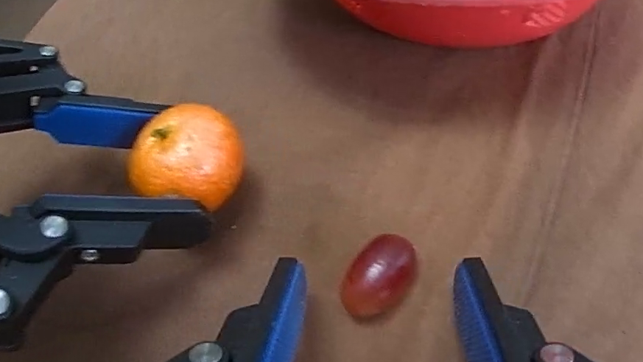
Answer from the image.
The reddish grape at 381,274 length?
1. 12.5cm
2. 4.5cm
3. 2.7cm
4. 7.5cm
3. 2.7cm
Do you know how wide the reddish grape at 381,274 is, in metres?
0.018m
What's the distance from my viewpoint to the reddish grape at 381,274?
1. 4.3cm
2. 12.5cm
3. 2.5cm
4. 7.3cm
2. 12.5cm
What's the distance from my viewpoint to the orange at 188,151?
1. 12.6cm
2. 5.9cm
1. 12.6cm
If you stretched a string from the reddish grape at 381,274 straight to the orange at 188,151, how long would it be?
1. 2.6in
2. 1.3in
1. 2.6in
